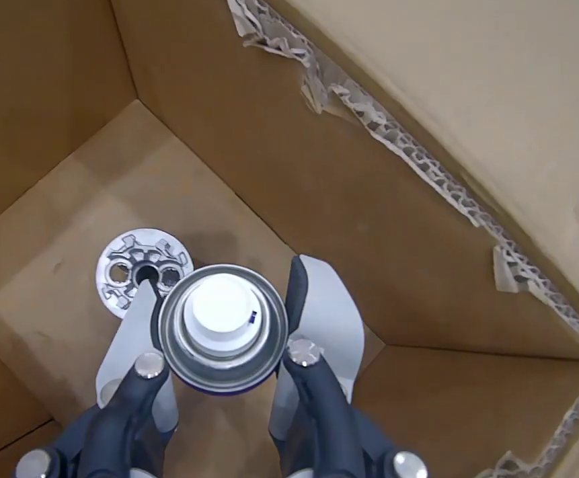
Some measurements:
* **greater camera distance (point x=185, y=3, point x=317, y=218):** Point x=317, y=218
* **3D dist point x=126, y=93 to point x=181, y=68:** 9.4cm
* **point x=317, y=218 to point x=185, y=3 dist:** 12.5cm
* **nearest pick (point x=263, y=354, point x=126, y=93):** Point x=263, y=354
* **point x=270, y=314 camera range:** 9.4cm
* **estimated depth of point x=181, y=68:** 18.3cm
